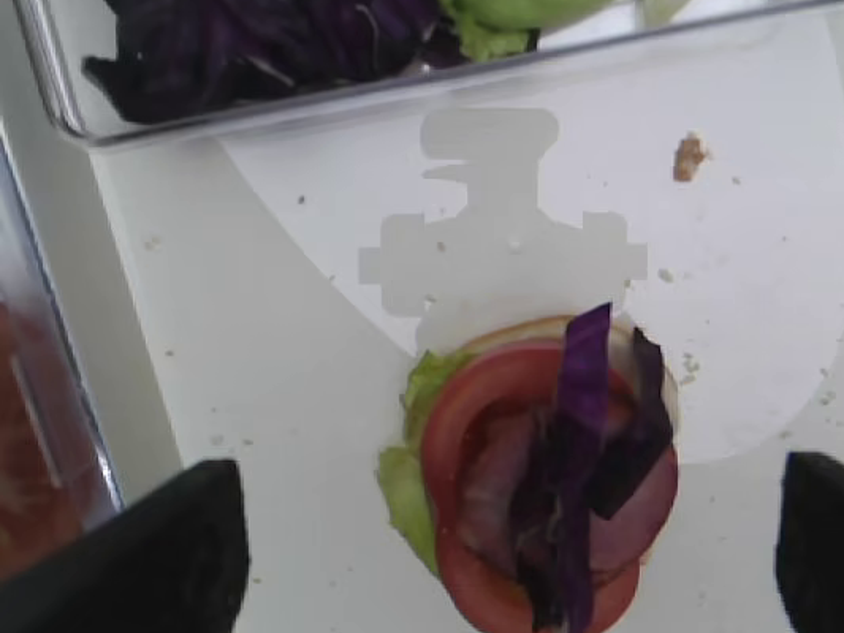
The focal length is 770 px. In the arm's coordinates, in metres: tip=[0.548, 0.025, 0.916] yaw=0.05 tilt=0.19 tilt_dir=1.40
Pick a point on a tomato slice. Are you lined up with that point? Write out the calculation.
Tomato slice: at (515, 375)
Where the gripper would land: (494, 369)
Gap right in the image ≈ 0.006 m
Gap up in the image ≈ -0.001 m
Image right, in the arm's axes = (cos(yaw), sin(yaw)) = (cos(0.05), sin(0.05)) = (0.999, 0.050)
Image up, in the arm's axes = (-sin(yaw), cos(yaw)) = (-0.050, 0.999)
Move = gap right * image right + gap up * image up = 0.006 * (0.999, 0.050) + (-0.001) * (-0.050, 0.999) = (0.006, -0.001) m
Target = tip + move = (0.548, 0.025) + (0.006, -0.001) = (0.554, 0.024) m
Distance to move = sqrt(0.006^2 + (-0.001)^2) = 0.006 m
Lined up (within 0.02 m)? 0.006 < 0.02, so yes
